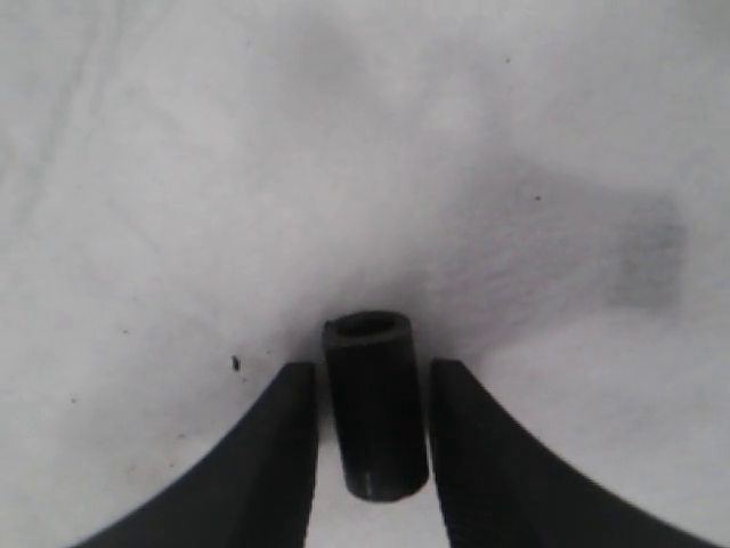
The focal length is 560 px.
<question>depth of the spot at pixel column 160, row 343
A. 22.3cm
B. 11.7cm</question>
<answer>B.</answer>
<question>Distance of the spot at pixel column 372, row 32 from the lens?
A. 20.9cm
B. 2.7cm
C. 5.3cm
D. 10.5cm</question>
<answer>D.</answer>
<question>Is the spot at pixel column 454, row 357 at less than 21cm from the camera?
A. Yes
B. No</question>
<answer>A.</answer>
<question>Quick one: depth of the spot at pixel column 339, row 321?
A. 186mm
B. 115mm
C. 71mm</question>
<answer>B.</answer>
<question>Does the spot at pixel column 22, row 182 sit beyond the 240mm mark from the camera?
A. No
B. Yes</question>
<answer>A.</answer>
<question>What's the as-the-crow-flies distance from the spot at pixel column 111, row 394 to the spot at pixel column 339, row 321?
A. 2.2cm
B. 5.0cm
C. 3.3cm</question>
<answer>B.</answer>
